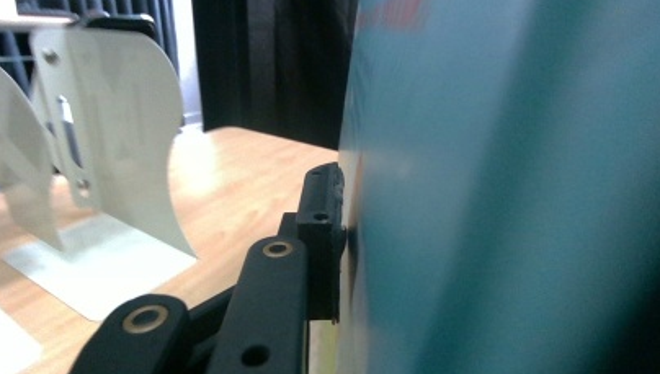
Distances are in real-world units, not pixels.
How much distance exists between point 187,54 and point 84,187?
7.821 feet

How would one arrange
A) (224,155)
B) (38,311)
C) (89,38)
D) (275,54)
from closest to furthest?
(38,311) → (89,38) → (224,155) → (275,54)

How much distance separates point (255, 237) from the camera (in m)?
0.335

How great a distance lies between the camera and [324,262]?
0.301ft

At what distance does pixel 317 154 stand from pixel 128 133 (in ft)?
0.979

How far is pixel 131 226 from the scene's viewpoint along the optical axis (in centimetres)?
33.5

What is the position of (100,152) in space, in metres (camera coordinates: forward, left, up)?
(0.320, 0.207, 0.031)

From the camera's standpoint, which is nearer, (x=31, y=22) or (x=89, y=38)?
(x=89, y=38)

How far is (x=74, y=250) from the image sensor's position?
299mm

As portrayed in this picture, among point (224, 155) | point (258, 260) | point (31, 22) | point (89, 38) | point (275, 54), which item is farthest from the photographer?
point (275, 54)

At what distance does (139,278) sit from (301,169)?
0.261 metres

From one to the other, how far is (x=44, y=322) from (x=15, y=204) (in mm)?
105

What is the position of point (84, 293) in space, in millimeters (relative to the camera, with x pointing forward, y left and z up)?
(256, 177, -76)

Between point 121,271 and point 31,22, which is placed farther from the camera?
point 31,22

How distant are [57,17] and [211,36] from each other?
55.0 cm

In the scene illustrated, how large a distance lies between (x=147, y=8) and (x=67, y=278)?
2311mm

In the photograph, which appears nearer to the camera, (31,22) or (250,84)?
(31,22)

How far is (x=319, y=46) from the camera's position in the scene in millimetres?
1379

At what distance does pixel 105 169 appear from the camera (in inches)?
12.79

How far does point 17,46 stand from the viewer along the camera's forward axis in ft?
5.116

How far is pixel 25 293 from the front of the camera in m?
0.254

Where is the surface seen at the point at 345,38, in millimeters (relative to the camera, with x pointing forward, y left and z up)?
(1302, -57, 550)

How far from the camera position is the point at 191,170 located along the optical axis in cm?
46.5
